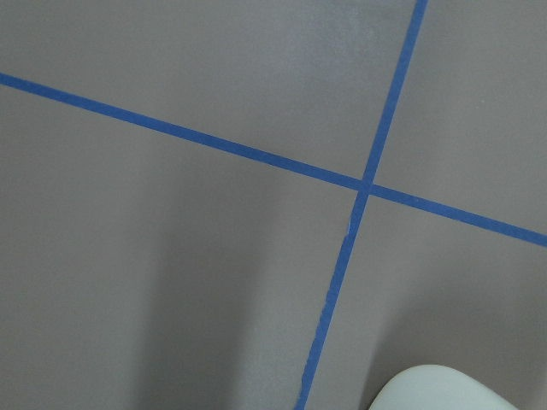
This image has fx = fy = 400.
Query: The point at <238, 195> — depth?
Result: approximately 0.355 metres
Query: I'd like to know the distance between the point at <300, 287> and the point at <238, 195>.
Result: approximately 0.099 metres
Query: The point at <402, 109> closer than 0.6 metres to the lens?
Result: yes
Query: what is distance of the point at <361, 122> to the camera
Result: approximately 0.354 metres
Query: From where this photo was taken, how far away is the point at <300, 287>?
Result: approximately 0.351 metres
